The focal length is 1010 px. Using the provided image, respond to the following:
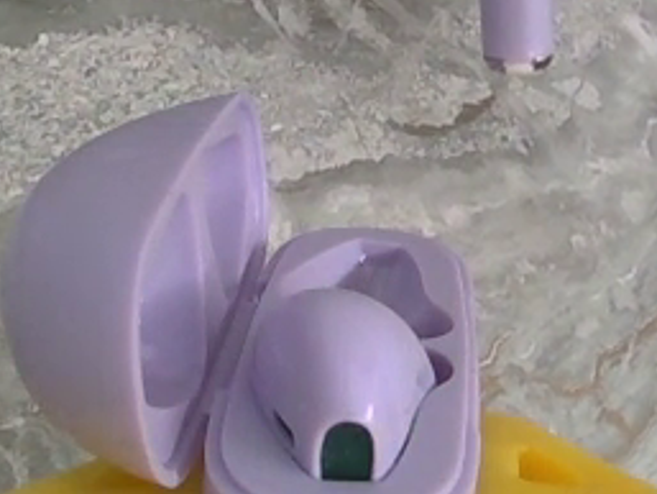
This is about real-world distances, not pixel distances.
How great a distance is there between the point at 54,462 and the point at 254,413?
0.394 feet

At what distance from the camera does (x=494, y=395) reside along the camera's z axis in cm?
23.2

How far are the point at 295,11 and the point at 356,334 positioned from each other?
20.3 centimetres

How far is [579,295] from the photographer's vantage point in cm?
25.7

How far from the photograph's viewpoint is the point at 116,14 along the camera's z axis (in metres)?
0.238

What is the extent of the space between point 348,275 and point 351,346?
0.022 metres

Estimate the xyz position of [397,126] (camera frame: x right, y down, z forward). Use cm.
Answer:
(1.8, -3.1, 25.9)

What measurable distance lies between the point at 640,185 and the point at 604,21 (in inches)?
2.50

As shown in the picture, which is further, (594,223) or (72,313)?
(594,223)

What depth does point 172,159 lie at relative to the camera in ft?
0.252

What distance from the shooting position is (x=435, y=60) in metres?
0.278

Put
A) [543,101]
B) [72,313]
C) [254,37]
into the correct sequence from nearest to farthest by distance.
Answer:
[72,313], [254,37], [543,101]

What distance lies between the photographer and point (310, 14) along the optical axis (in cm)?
26.6

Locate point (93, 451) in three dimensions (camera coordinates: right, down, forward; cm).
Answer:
(-1.7, 1.4, 7.3)

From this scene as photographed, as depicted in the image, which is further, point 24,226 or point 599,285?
point 599,285

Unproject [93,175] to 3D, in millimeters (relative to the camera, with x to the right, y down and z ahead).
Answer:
(-18, -5, 75)

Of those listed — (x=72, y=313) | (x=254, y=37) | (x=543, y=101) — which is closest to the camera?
(x=72, y=313)

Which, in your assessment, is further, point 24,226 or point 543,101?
point 543,101

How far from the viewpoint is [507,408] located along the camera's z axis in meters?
0.232

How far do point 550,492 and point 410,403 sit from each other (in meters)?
0.012

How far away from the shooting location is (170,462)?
74 mm

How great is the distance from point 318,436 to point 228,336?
0.058 feet

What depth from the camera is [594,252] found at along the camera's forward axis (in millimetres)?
268
